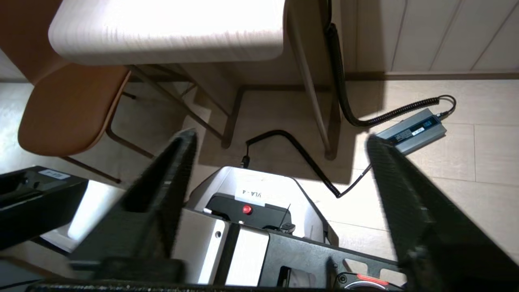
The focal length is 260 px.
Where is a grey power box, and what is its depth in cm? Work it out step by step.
Pixel: (419, 130)
Opposite edges: (404, 119), (419, 147)
Apparent size = √((419 − 404)² + (147 − 119)²) = 32 px
Physical size ≈ 11.1 cm
Distance = focal length × physical size ÷ apparent size = 260 × 11.1 ÷ 32 = 90.2 cm
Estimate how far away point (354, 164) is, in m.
0.999
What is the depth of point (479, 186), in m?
0.854
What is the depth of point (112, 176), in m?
1.392
